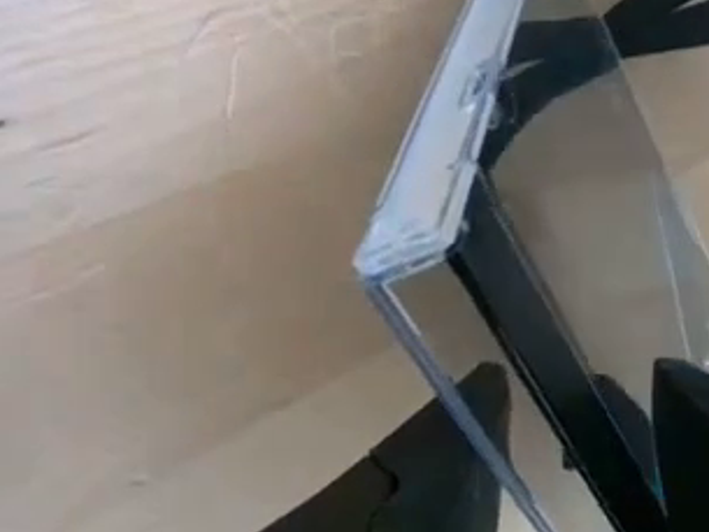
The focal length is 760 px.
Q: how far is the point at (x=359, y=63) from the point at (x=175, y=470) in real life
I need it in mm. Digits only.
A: 91
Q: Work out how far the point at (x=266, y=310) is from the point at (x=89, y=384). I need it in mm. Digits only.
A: 35
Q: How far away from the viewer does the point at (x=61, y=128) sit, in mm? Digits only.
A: 137
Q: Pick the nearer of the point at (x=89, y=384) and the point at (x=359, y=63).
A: point at (x=89, y=384)
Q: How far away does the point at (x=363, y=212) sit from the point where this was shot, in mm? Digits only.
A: 167
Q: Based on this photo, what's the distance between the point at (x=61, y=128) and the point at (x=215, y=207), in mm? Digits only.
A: 29
